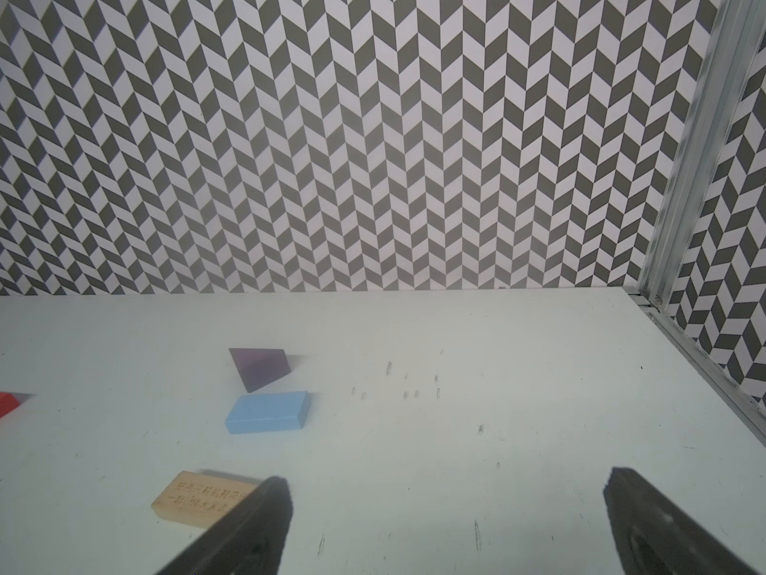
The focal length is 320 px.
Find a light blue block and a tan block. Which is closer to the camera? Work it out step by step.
Light blue block: at (268, 412), depth ≈ 27.1 cm
Tan block: at (198, 498), depth ≈ 22.0 cm
Compare the depths: 22.0 < 27.1
Closer to the camera: tan block
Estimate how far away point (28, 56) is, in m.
0.38
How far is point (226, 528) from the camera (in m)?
0.07
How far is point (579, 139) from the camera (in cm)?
40.5
